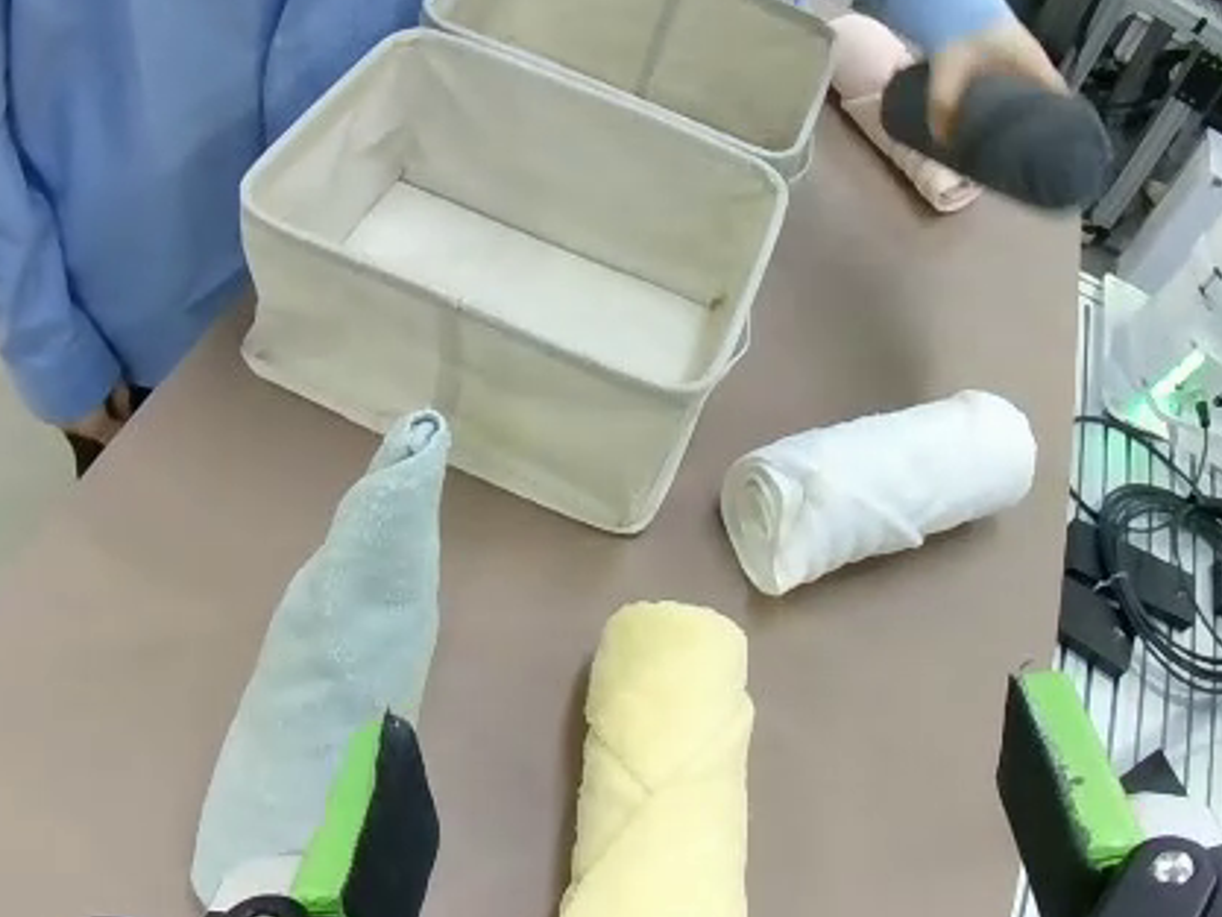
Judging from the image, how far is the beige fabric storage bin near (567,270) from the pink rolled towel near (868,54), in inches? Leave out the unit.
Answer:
18.2
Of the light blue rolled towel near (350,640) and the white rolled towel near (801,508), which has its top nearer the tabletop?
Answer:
white rolled towel
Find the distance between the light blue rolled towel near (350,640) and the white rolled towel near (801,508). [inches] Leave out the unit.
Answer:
11.2
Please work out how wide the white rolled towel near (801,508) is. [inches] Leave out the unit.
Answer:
3.3
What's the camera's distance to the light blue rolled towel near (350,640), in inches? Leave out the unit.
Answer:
16.3
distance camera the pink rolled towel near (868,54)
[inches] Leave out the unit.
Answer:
39.5
